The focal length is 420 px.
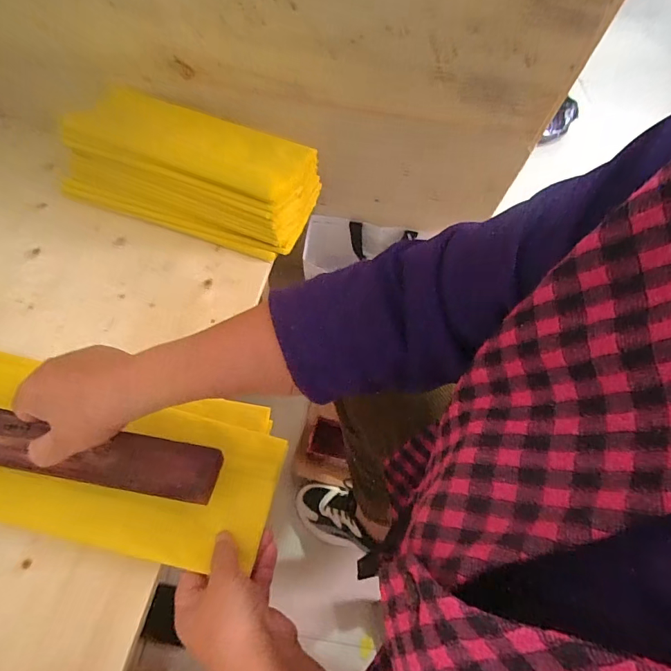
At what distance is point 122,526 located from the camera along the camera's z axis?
35.9 centimetres

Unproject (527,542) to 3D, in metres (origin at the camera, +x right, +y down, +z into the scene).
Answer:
(0.077, 0.083, 0.168)

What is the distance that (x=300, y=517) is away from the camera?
2.534 feet

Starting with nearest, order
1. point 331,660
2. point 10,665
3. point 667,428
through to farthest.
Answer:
1. point 667,428
2. point 10,665
3. point 331,660

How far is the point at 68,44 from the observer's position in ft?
2.082

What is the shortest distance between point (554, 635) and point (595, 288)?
0.438 feet

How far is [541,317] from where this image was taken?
20.0cm

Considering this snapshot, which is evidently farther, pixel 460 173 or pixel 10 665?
pixel 460 173

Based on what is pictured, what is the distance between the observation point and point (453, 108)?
62.1 cm

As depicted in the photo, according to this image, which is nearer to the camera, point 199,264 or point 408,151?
point 199,264

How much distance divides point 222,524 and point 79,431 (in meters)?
0.144

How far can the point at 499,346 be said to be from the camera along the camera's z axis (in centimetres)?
22.2

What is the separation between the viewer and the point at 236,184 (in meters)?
0.559

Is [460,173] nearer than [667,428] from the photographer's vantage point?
No

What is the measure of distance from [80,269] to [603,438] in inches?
24.98

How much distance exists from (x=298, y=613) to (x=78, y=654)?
0.429m

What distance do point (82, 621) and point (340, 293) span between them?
35.1 centimetres

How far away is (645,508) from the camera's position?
0.480 feet

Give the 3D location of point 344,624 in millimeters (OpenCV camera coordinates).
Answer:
(15, 475, 691)

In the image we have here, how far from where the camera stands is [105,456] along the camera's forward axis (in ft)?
1.114

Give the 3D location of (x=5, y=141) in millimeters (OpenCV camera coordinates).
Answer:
(-590, -347, 753)

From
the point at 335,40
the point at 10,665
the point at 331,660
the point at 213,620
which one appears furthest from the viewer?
the point at 331,660

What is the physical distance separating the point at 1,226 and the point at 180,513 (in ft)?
1.772
